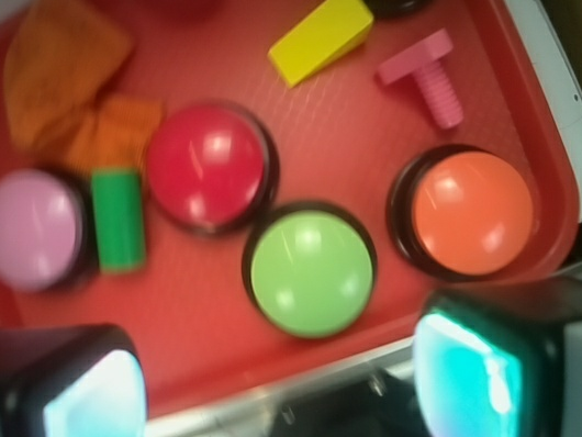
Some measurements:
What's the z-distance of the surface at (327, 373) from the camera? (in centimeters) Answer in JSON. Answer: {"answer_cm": 24.0}
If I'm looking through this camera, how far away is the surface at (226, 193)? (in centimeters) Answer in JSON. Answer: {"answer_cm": 21.8}
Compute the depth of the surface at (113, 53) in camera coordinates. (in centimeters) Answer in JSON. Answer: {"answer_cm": 23.9}
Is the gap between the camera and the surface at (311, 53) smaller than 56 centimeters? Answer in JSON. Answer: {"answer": true}
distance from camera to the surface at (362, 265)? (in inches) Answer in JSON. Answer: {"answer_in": 8.5}
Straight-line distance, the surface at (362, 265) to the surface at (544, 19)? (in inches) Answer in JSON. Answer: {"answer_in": 9.0}
